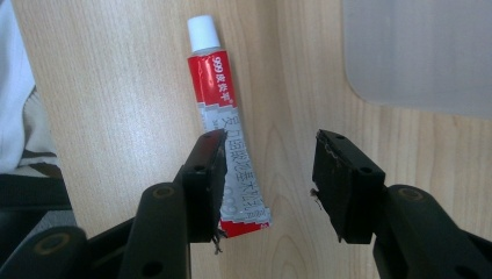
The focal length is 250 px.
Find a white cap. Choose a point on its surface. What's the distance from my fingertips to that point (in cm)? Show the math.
Where the fingertips would meet: at (265, 154), depth ≈ 11.2 cm
White cap: at (203, 34), depth ≈ 12.6 cm
Forward = object depth - fingertip depth = 12.6 - 11.2 = 1.4 cm
Right of the fingertips ≈ -3.0 cm
Down from the fingertips ≈ -5.9 cm
Distance = sqrt(forward^2 + right^2 + down^2) = sqrt(1.4^2 + (-3.0)^2 + (-5.9)^2) = 6.8 cm
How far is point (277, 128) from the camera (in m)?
0.158
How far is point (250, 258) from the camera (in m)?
0.173
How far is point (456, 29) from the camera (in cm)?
16.1
